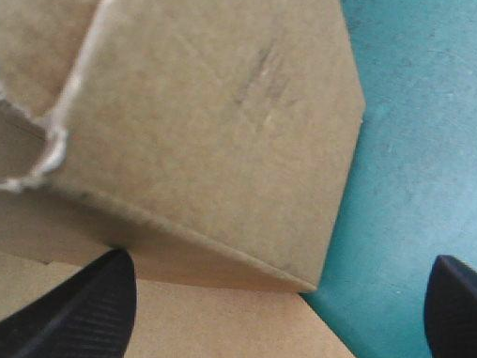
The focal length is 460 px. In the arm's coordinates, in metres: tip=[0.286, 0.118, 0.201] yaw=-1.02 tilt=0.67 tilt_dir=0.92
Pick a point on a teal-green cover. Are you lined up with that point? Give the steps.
Teal-green cover: pixel (463, 171)
Going straight down, the gripper lands at: (343, 286)
Offset right in the picture ≈ 0.061 m
Offset up in the picture ≈ 0.058 m
Picture right, in the arm's axes = (cos(yaw), sin(yaw)) = (cos(-1.02), sin(-1.02)) = (0.523, -0.852)
Picture up, in the arm's axes = (-sin(yaw), cos(yaw)) = (0.852, 0.523)
Move = offset right * picture right + offset up * picture up = 0.061 * (0.523, -0.852) + 0.058 * (0.852, 0.523) = (0.081, -0.022) m
Target = tip + move = (0.286, 0.118) + (0.081, -0.022) = (0.367, 0.096) m
Length of the move = sqrt(0.081^2 + (-0.022)^2) = 0.084 m
Lined up (within 0.02 m)? 0.084 >= 0.02, so no
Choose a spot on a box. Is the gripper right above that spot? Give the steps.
Box: pixel (169, 105)
Going straight down, the gripper lands at: (343, 286)
Offset right in the picture ≈ -0.012 m
Offset up in the picture ≈ 0.036 m
Picture right, in the arm's axes = (cos(yaw), sin(yaw)) = (cos(-1.02), sin(-1.02)) = (0.523, -0.852)
Picture up, in the arm's axes = (-sin(yaw), cos(yaw)) = (0.852, 0.523)
Move = offset right * picture right + offset up * picture up = -0.012 * (0.523, -0.852) + 0.036 * (0.852, 0.523) = (0.024, 0.029) m
Target = tip + move = (0.286, 0.118) + (0.024, 0.029) = (0.310, 0.147) m
Length of the move = sqrt(0.024^2 + 0.029^2) = 0.038 m
Lined up (within 0.02 m)? 0.038 >= 0.02, so no
